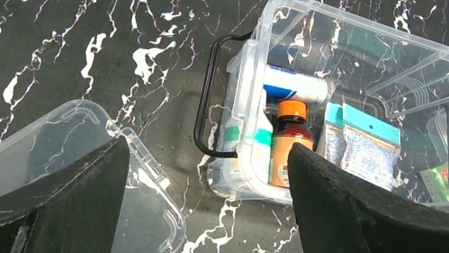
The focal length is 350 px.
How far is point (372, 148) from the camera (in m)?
0.35
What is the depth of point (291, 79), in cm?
36.8
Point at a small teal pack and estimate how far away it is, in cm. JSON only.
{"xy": [373, 141], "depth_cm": 36.3}
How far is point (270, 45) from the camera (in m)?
0.36
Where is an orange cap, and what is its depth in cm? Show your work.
Position in the image: (287, 107)
Opposite edges: (278, 108), (306, 109)
Apparent span = √((306 − 278)² + (109 − 108)²) = 28 px
Physical span ≈ 2.8 cm
Depth = focal length × physical span / apparent span = 350 × 2.8 / 28 = 35.0 cm
